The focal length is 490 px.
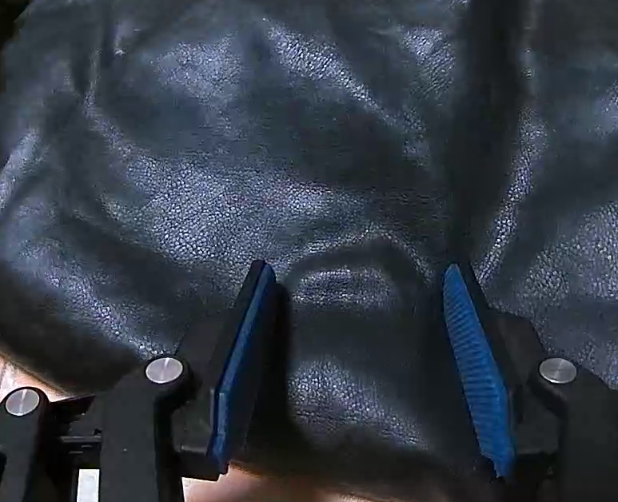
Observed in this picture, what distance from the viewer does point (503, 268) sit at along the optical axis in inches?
4.29

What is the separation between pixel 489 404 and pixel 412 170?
6.4 cm

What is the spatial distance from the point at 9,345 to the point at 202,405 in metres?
0.105

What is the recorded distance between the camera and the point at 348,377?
0.349ft

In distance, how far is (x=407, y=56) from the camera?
13.0 centimetres

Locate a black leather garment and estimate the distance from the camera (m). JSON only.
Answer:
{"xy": [444, 79], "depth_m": 0.125}

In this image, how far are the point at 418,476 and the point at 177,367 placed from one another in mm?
57

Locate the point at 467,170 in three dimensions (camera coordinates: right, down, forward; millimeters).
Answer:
(40, -20, 117)

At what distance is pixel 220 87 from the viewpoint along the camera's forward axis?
0.147 metres

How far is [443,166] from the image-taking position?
0.118 m

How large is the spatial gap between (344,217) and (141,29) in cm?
11.6

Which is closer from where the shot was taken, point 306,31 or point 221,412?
point 221,412

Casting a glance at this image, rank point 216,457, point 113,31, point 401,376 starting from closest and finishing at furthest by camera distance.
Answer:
point 216,457 → point 401,376 → point 113,31

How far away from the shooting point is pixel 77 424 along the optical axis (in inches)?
3.06

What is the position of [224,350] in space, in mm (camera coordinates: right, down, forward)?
(-16, 19, 90)

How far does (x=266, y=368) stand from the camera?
0.112 metres

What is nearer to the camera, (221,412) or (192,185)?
(221,412)

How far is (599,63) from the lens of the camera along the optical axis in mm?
119
